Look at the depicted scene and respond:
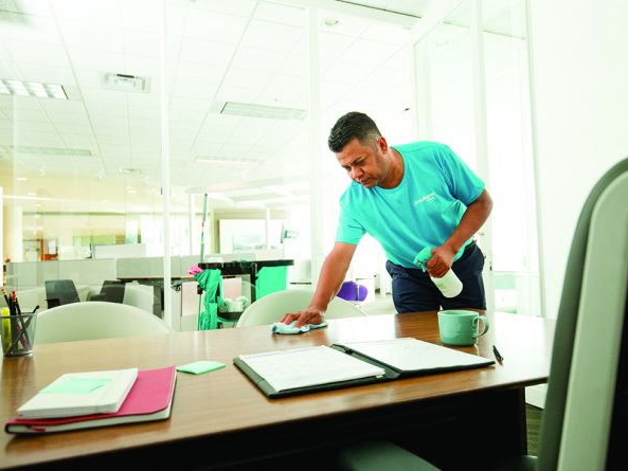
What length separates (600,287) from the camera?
1.05ft

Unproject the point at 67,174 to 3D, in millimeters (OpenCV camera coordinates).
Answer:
(-3011, -750, 5266)

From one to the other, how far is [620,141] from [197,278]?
10.3ft

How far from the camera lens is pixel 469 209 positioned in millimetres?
1846

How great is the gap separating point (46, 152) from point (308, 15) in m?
3.27

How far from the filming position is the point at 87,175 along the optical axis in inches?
231

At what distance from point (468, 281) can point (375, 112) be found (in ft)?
15.3

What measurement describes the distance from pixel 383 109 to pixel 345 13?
226 centimetres

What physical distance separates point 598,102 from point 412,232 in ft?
4.93

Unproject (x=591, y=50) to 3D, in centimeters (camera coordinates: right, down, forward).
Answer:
(159, -106, 246)

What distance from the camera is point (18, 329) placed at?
42.5 inches

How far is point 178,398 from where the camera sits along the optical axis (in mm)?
740

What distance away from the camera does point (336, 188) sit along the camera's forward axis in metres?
9.43

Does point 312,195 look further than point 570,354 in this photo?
Yes

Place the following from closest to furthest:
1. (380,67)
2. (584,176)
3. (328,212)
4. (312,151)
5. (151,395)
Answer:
(151,395), (584,176), (312,151), (380,67), (328,212)

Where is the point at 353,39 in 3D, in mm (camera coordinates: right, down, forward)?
(384, -1913, 4202)

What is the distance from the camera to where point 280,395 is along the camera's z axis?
0.72 m

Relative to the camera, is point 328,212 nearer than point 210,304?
No

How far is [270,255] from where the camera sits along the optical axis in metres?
5.61

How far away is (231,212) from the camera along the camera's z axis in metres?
5.73

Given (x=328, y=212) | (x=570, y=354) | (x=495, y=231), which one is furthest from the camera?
(x=328, y=212)

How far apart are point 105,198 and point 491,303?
533 cm
